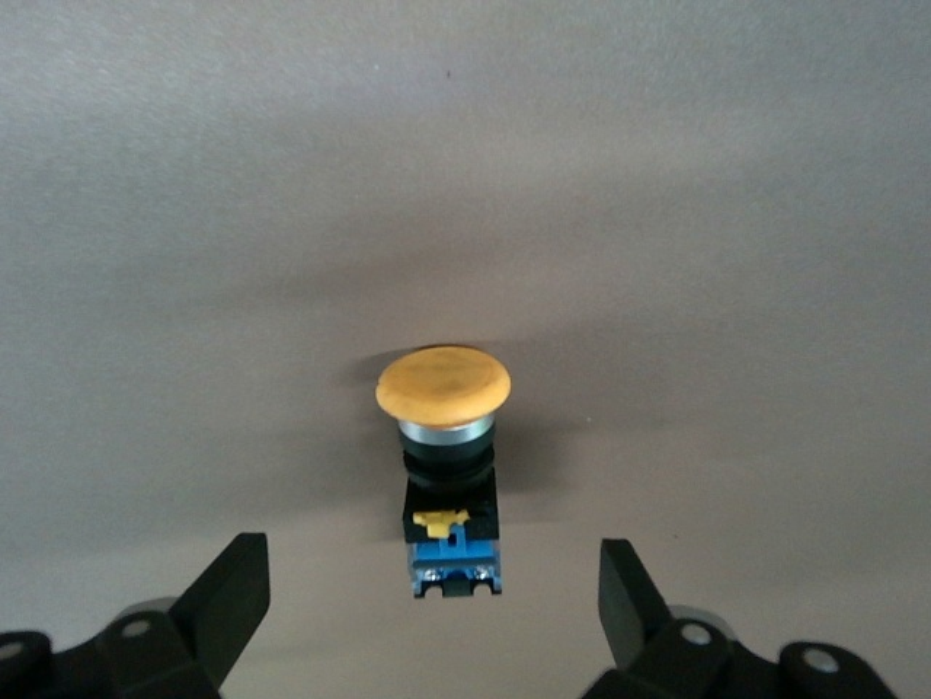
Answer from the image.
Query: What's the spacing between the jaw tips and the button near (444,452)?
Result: 3.5 cm in a straight line.
